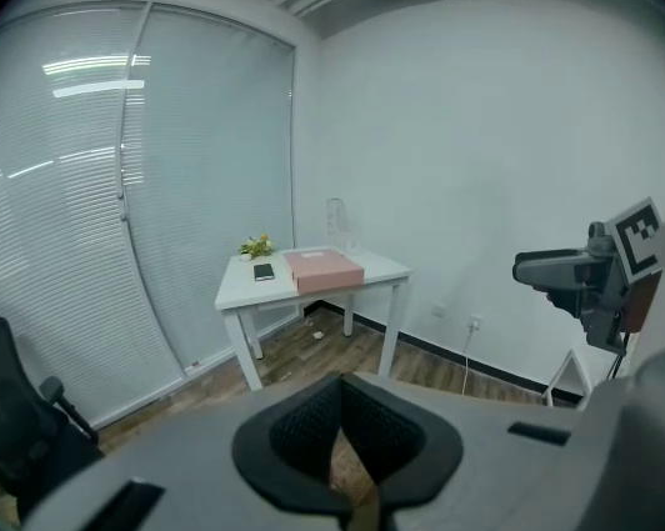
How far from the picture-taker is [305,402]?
68 mm

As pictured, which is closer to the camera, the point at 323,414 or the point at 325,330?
the point at 323,414

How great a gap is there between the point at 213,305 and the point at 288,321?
2.231ft

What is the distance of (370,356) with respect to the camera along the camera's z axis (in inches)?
48.30

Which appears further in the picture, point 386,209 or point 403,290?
point 386,209

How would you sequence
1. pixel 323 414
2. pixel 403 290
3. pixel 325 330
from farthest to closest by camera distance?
pixel 325 330 > pixel 403 290 > pixel 323 414

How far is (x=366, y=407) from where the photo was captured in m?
0.073

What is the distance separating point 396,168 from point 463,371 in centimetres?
147.7

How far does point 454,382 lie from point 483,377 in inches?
9.65

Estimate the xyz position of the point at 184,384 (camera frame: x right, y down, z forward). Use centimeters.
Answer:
(-100.3, 76.3, 93.2)

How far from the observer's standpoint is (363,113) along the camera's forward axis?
3.911 feet

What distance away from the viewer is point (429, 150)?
99.4 cm

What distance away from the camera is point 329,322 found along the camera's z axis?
5.334 feet

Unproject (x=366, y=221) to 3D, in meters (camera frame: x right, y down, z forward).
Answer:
(0.253, -0.329, 1.382)

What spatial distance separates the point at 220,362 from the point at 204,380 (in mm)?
170

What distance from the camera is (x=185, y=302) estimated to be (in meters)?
0.966

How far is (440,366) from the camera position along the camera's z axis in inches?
43.23

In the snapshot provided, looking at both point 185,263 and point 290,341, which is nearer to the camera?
point 185,263

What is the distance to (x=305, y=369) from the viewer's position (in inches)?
44.97

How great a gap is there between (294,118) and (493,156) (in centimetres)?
139.0

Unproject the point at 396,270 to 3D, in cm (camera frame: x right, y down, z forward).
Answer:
(29.2, 2.0, 82.8)

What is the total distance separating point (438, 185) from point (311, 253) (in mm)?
862

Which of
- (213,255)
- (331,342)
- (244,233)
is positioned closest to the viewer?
(213,255)
